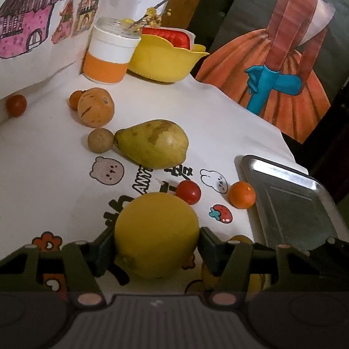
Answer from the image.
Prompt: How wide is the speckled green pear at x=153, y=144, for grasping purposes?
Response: about 1.9 in

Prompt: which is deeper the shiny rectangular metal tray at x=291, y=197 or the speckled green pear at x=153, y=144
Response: the shiny rectangular metal tray

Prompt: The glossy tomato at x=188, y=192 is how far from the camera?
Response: about 8.5 in

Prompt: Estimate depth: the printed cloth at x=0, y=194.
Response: about 6.0 in

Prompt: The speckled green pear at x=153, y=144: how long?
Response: about 2.8 in

